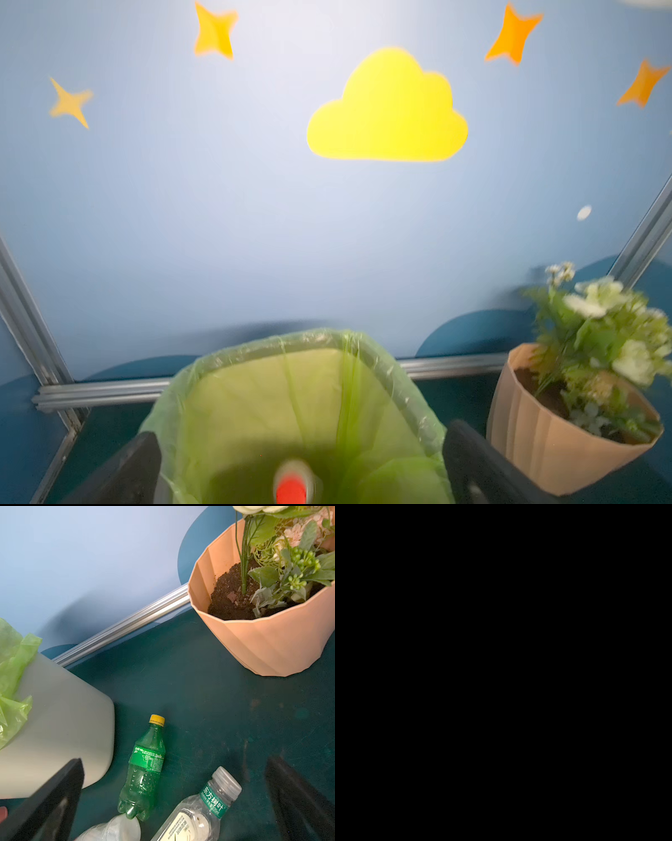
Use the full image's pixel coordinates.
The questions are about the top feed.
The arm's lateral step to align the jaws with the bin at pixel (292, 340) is 0.1 centimeters left.
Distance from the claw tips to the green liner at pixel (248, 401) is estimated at 28.5 centimeters.
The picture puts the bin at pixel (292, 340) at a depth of 34.3 centimeters.
